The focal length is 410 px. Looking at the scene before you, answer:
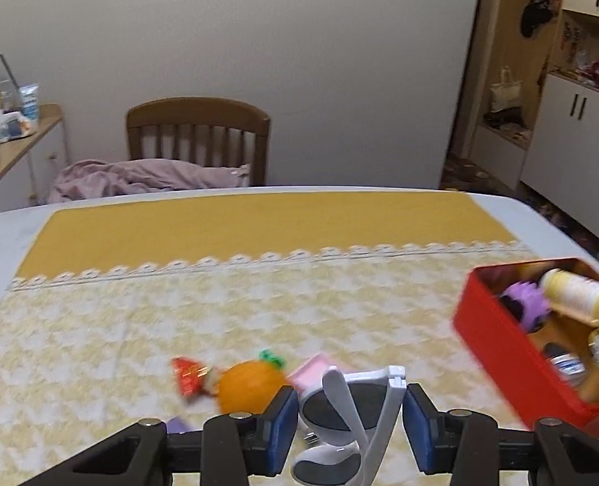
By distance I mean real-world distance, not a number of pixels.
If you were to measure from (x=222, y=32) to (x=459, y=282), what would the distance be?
3.233 ft

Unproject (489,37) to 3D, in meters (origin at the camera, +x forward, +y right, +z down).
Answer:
(2.601, 1.348, -1.597)

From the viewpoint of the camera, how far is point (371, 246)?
1.656 feet

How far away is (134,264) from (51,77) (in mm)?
931

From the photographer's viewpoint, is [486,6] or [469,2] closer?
[469,2]

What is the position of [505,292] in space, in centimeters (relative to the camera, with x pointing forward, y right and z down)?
(36.8, 20.1, 4.5)

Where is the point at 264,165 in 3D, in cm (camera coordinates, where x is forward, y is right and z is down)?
(108.6, -9.5, -20.5)

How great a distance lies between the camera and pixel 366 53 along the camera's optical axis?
1.190 meters

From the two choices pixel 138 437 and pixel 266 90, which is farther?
pixel 266 90

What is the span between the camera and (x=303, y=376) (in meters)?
0.317

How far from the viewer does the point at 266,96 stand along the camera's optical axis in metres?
1.197

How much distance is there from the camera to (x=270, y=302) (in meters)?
0.403

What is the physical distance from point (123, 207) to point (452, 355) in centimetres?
47.6

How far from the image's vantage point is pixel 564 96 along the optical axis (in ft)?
6.704

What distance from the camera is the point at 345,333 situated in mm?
370

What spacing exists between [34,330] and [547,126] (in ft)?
9.017

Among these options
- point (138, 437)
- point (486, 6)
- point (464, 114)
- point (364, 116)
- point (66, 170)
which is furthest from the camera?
point (464, 114)

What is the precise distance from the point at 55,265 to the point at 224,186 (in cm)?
56.8

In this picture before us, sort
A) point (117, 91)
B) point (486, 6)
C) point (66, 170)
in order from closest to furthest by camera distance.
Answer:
point (66, 170) < point (117, 91) < point (486, 6)

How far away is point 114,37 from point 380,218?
37.51 inches

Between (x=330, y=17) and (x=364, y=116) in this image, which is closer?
(x=330, y=17)

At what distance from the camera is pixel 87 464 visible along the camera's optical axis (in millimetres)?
72

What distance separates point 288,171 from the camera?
1340mm
